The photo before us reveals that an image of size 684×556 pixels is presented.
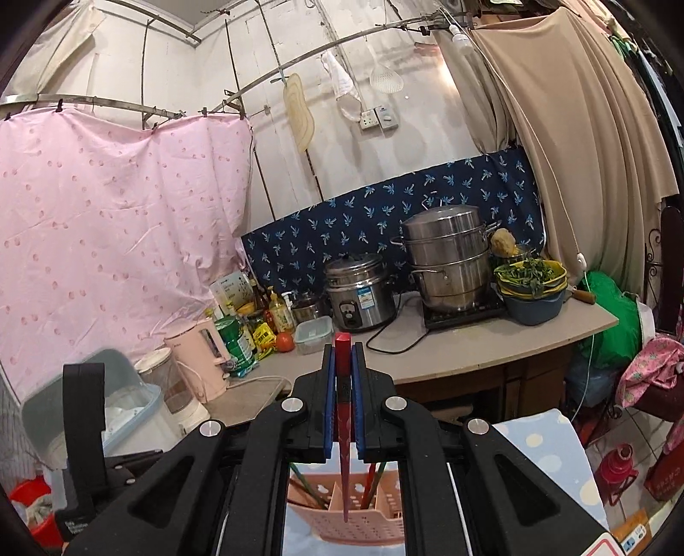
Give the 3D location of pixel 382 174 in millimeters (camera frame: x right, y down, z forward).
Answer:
(183, -535, 1170)

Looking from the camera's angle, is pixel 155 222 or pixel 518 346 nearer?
pixel 518 346

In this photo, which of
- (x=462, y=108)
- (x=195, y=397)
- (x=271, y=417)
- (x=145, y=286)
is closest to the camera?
(x=271, y=417)

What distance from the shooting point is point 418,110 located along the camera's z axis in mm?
1030

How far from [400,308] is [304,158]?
0.868 m

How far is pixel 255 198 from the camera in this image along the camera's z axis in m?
1.340

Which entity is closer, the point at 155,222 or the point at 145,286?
the point at 145,286

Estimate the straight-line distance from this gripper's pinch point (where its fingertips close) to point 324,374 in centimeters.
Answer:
3.6

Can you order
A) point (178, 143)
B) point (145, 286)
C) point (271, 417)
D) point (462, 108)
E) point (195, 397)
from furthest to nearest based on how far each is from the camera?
point (462, 108) > point (178, 143) > point (145, 286) > point (195, 397) > point (271, 417)

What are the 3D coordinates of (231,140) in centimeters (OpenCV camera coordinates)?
(-57.1, -75.2, 111.5)

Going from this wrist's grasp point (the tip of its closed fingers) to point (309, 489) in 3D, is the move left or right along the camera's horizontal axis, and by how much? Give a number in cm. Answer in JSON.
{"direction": "left", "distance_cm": 5.1}

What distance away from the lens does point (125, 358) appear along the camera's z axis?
1.571ft

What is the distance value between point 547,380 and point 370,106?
1396 mm

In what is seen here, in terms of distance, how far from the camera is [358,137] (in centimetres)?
113.8

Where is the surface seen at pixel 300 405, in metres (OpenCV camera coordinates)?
(-0.013, 0.037, 0.076)

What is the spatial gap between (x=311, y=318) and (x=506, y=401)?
2.886 feet

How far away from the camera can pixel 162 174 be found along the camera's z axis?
0.865 metres

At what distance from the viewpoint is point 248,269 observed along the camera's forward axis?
1.376 m

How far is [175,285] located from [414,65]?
1.490m

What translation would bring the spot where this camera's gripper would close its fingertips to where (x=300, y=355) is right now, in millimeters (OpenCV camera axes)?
(-161, 216, 827)

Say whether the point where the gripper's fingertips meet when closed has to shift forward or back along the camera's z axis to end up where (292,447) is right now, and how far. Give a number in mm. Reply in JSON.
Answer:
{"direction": "back", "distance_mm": 66}

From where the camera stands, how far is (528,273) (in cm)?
60.0

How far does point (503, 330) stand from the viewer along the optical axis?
2.261 ft

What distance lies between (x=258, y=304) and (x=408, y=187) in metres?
0.860

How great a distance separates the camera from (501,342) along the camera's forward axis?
2.106 ft

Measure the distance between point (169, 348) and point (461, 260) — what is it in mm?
911
